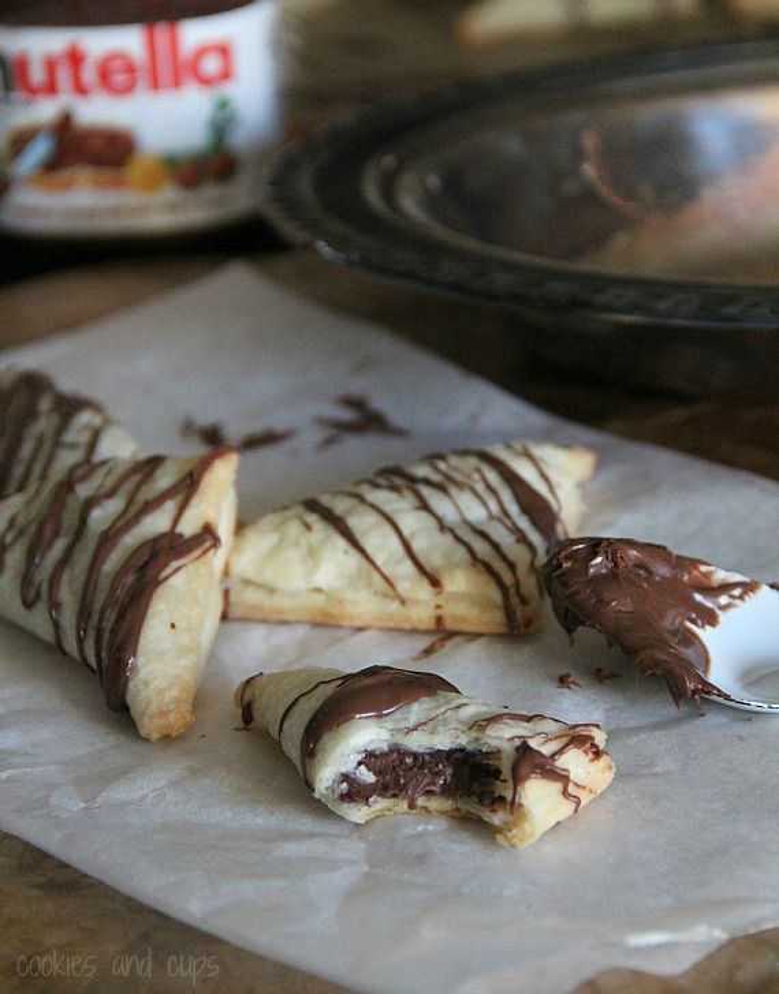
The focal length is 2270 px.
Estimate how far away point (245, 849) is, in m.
0.467
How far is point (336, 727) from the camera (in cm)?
47.4
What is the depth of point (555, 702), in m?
0.510
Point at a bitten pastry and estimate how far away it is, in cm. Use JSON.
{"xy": [425, 748], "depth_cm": 47.5}
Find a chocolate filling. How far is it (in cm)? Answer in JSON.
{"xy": [424, 776], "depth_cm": 47.4}
